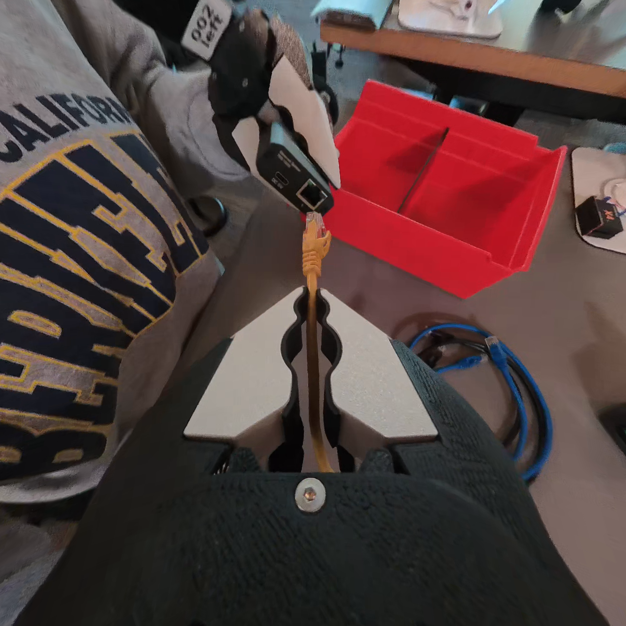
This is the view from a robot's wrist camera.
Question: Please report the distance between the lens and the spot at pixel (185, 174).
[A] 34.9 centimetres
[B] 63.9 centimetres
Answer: A

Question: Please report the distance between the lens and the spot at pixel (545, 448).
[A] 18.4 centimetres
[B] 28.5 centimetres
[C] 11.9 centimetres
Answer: B

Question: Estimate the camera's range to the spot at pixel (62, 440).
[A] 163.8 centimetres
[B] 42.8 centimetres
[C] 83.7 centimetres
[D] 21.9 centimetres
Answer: D

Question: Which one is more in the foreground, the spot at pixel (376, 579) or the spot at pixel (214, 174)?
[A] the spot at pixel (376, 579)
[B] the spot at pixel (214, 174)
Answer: A

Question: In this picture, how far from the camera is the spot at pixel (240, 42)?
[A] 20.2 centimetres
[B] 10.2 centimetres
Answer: A

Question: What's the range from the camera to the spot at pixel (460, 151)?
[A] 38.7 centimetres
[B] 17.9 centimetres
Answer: A

